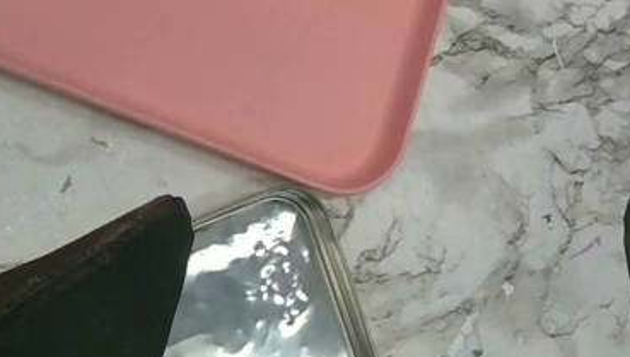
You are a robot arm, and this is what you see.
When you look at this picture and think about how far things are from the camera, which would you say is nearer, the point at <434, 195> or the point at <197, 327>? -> the point at <197, 327>
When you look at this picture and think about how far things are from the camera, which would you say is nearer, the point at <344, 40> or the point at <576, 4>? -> the point at <344, 40>
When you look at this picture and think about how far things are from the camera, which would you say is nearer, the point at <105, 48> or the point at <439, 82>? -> the point at <105, 48>
